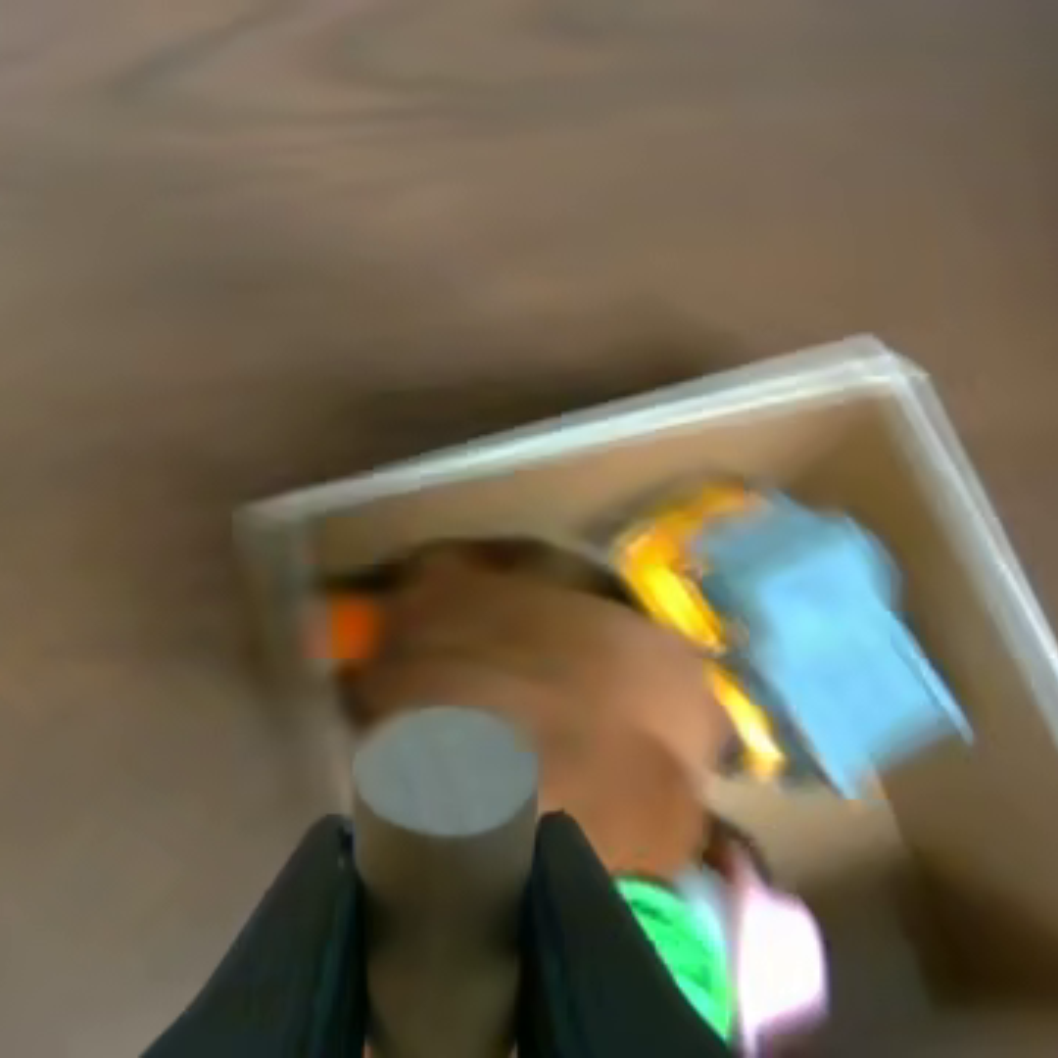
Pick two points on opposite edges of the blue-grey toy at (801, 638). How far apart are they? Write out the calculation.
Actual span ≈ 9.5 cm
Edge pixels: (702, 486), (885, 767)
Span in pixels = sqrt((885 - 702)^2 + (767 - 486)^2) = 335 px
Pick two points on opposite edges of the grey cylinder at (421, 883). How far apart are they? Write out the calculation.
Actual span ≈ 1.3 cm
Edge pixels: (362, 883), (524, 883)
Span in pixels = 524 - 362 = 162 px
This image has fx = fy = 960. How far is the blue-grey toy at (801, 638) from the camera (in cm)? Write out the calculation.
Distance from the camera = focal length * actual span / span in pixels = 960 * 9.5 / 335 = 27.2 cm
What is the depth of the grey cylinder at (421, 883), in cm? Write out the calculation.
Distance from the camera = focal length * actual span / span in pixels = 960 * 1.3 / 162 = 7.7 cm
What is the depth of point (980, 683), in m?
0.261
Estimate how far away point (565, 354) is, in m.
0.378
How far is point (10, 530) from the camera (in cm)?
33.1
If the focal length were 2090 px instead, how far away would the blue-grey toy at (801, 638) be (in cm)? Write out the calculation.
Distance from the camera = focal length * actual span / span in pixels = 2090 * 9.5 / 335 = 59.3 cm
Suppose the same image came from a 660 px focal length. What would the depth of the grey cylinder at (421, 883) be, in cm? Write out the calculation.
Distance from the camera = focal length * actual span / span in pixels = 660 * 1.3 / 162 = 5.3 cm
